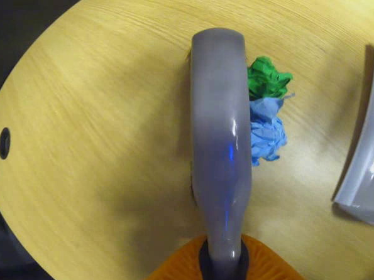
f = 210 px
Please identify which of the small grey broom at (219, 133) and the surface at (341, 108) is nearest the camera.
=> I'd say the small grey broom at (219, 133).
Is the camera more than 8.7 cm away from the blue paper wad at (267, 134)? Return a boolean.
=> true
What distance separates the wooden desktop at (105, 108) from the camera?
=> The depth is 19.7 cm.
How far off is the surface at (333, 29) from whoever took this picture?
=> The surface at (333, 29) sits about 15.2 cm away.
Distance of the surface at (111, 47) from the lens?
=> I'd say 20.9 cm.
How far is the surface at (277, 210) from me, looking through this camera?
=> I'd estimate 15.1 cm.
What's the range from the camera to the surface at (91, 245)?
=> It's about 18.3 cm away.
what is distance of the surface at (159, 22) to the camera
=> I'd estimate 20.0 cm.
